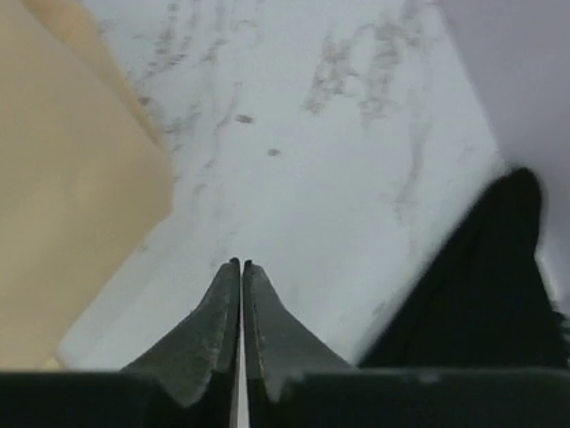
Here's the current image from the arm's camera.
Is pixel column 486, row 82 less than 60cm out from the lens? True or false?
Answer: true
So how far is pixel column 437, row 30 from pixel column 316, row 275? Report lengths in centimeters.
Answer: 19.1cm
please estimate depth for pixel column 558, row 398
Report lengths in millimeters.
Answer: 34mm
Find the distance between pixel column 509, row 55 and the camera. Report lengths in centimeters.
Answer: 36.6cm
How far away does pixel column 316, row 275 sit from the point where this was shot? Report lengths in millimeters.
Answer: 325mm
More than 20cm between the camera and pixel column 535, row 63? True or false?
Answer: true
